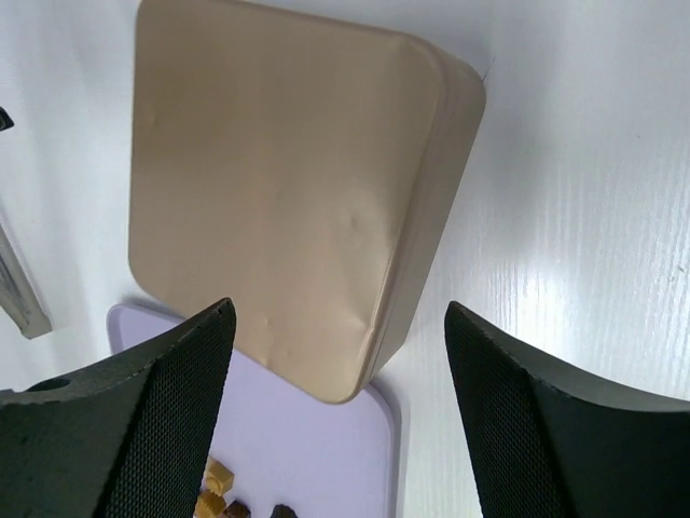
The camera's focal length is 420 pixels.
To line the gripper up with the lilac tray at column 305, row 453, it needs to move 1.2 inches to the left.
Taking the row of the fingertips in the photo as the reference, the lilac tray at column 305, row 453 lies below it.
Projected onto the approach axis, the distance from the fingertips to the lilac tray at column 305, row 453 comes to 0.5 inches.
